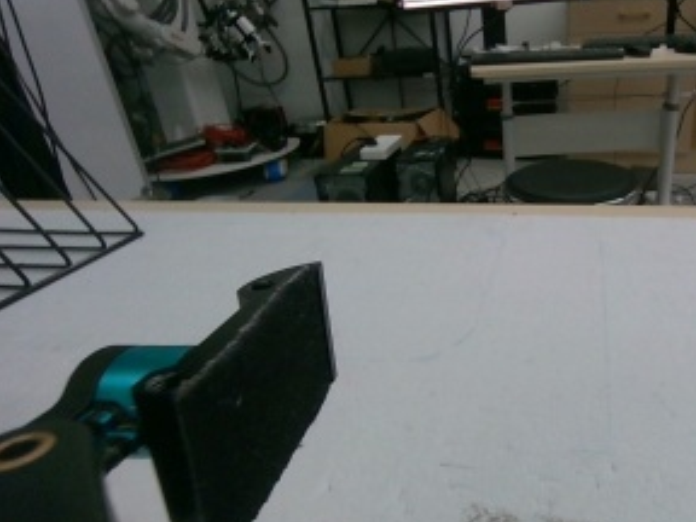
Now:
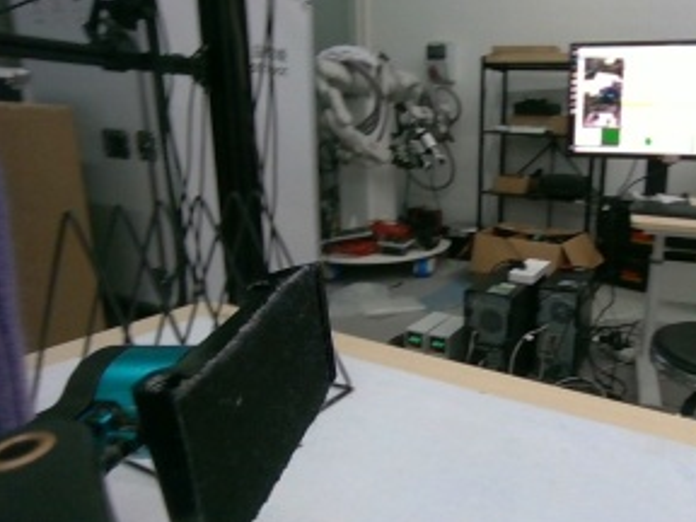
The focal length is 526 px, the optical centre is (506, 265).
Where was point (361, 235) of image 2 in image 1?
[192, 146]
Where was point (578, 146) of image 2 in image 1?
[407, 1]
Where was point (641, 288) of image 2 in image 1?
[501, 152]
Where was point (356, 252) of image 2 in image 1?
[191, 165]
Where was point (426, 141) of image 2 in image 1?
[243, 26]
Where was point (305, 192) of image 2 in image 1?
[102, 99]
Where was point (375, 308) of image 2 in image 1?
hidden
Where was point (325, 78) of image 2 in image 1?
out of view
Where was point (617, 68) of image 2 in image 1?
out of view
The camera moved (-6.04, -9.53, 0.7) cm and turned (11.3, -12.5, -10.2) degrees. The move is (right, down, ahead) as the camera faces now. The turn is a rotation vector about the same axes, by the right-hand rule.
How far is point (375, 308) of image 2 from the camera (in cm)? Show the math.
Same point in image 1: hidden, so can't triangulate
Estimated depth ≈ 254.6 cm
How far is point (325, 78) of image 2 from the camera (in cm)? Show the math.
Same point in image 1: out of view, so can't triangulate
Estimated depth ≈ 271.3 cm
